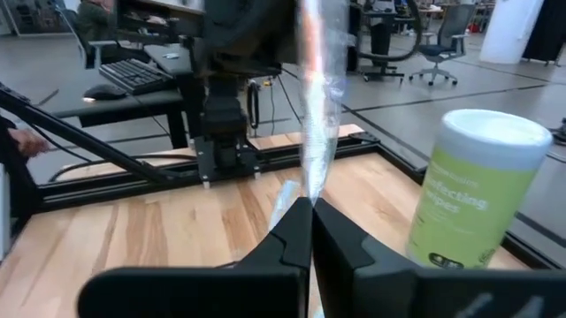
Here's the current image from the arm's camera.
Point (x=436, y=221) from point (x=544, y=98), distance in inches? Just the number. 193.5
distance from camera to point (x=544, y=98) in inches? Just the number. 151.4
Which of point (x=210, y=84) and point (x=69, y=115) is the camera farther from? point (x=69, y=115)
What's the distance to point (x=285, y=262) from the camera position in inches? Just the number. 2.4
Measure the straight-line distance from point (x=285, y=262) to point (x=487, y=91). Measure in inches. Just the number. 202.7
